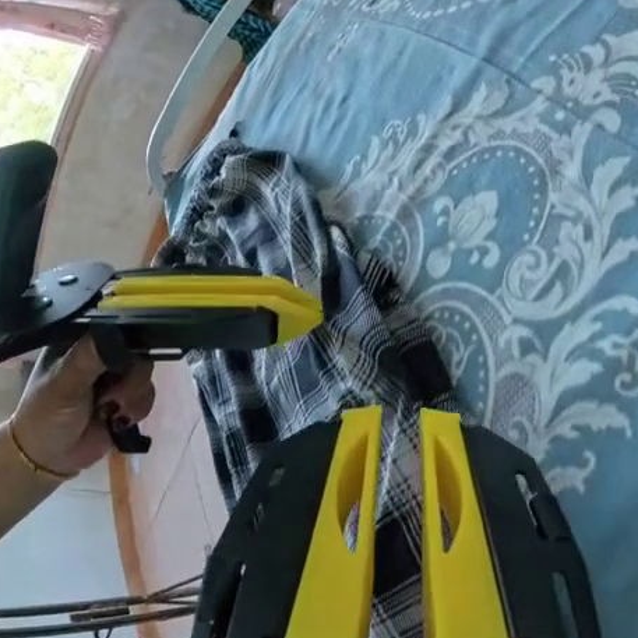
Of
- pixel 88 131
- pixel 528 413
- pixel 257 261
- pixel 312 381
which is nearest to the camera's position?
pixel 528 413

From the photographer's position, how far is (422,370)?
0.675 feet

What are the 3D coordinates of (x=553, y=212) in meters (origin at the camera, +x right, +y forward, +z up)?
(0.114, 0.175, 0.060)

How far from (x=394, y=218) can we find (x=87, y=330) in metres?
0.194

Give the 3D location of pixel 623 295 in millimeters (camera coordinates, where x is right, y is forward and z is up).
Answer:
(129, 138, 18)

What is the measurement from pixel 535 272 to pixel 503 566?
15.6 cm

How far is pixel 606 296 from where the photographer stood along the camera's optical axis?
0.145m

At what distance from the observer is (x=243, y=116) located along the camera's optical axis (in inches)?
21.86

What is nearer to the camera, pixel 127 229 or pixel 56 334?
pixel 56 334

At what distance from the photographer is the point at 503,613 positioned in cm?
4.9

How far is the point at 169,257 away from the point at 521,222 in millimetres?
439

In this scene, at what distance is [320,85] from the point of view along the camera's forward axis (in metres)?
0.403

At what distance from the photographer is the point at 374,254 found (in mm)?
269

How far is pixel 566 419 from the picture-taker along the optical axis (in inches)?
5.73

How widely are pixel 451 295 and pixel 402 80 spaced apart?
202 millimetres

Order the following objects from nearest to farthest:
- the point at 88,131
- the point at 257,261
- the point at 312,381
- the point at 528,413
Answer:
the point at 528,413, the point at 312,381, the point at 257,261, the point at 88,131

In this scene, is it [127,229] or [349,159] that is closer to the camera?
[349,159]

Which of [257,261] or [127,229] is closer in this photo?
[257,261]

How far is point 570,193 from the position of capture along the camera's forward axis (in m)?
0.170

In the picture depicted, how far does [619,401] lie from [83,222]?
291.0cm

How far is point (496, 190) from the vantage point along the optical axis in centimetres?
20.5

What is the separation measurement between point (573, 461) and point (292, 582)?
0.460 ft

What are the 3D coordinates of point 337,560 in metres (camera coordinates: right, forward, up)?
(0.002, 0.064, -0.045)
